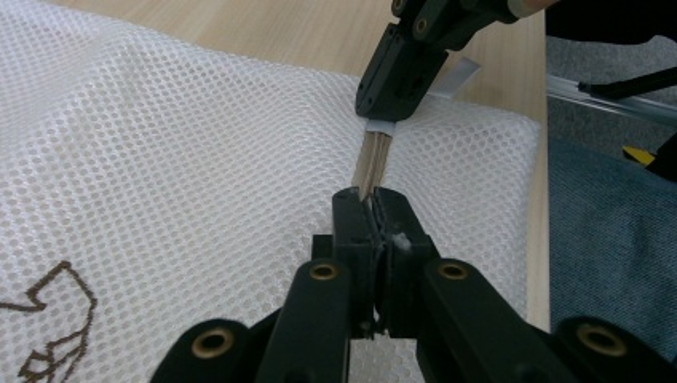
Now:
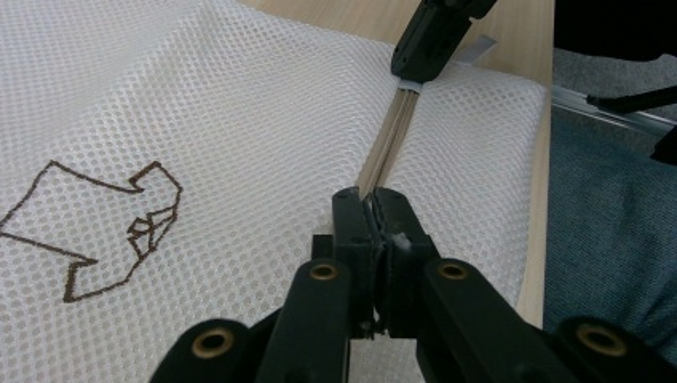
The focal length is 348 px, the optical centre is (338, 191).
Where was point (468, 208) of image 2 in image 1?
hidden
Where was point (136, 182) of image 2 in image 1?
[37, 295]
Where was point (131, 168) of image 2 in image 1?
[30, 276]
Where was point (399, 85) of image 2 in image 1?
[368, 128]
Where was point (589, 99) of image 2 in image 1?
[581, 87]
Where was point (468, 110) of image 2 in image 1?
[449, 159]
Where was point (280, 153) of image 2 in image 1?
[220, 234]
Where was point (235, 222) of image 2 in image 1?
[161, 337]
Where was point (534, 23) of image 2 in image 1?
[522, 36]
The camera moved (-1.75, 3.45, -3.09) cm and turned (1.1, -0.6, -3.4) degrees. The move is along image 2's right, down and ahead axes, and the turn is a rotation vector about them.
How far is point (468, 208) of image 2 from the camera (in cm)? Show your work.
In image 1: hidden, so can't triangulate
Estimated depth: about 15.5 cm
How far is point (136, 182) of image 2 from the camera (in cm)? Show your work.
In image 1: (37, 295)
Lens distortion: small
With the camera's turn undone = (37, 295) rotated by (-1.1, 0.6, 3.4) degrees = (36, 283)
Shift in y = 283 - 182 = 101 px
Pixels from centre = 283 - 191 = 92 px
Depth = (focal length * move down - pixels from centre * move ahead) / shift = (348 * 3.45 - 92 * (-3.09)) / 101 = (1200.6 - (-284.28)) / 101 = 1484.88 / 101 = 14.7 cm
